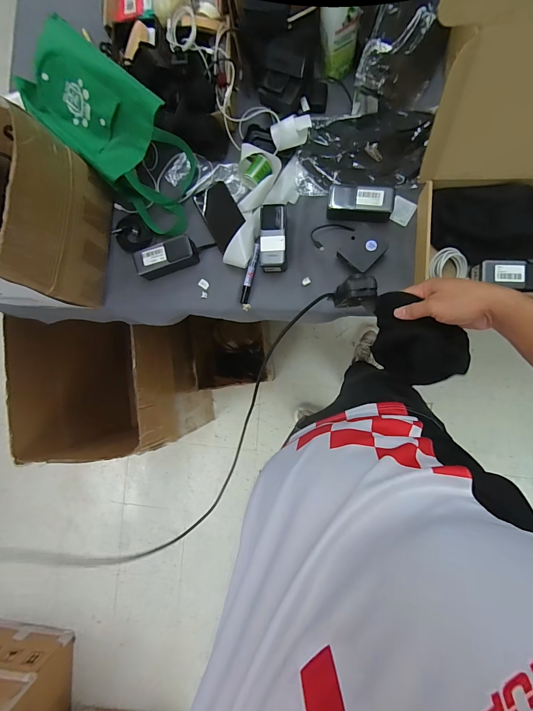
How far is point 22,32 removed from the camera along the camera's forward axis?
2.513ft

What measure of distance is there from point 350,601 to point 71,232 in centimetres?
70.4

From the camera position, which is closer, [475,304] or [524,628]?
[524,628]

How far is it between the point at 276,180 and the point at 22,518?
183.6 centimetres

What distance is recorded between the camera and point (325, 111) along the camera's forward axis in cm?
69.5

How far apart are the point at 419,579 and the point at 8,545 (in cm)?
201.0

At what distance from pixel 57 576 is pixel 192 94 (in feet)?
6.018

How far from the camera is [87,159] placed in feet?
2.134

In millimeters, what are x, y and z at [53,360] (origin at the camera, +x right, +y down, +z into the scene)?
(-680, 16, 1034)

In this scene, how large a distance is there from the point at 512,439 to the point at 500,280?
907mm

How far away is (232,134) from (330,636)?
83.6 cm

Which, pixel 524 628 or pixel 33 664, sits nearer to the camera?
pixel 524 628

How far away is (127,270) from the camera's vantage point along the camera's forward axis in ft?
2.438

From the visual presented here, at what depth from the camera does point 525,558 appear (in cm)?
16.4

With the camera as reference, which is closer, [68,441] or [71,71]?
[71,71]

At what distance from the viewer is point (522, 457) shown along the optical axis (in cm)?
117.9

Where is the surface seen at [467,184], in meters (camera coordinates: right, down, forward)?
(0.370, -0.315, 0.576)

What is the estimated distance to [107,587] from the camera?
143.3cm

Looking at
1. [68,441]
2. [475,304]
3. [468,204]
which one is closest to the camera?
[475,304]

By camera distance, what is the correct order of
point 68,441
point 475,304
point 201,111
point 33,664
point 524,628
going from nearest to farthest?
point 524,628, point 475,304, point 201,111, point 68,441, point 33,664

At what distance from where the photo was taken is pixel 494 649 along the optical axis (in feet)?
0.470

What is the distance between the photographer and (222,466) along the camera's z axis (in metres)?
1.437

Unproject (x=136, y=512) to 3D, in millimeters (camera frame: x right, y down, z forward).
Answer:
(-585, 708, 1467)
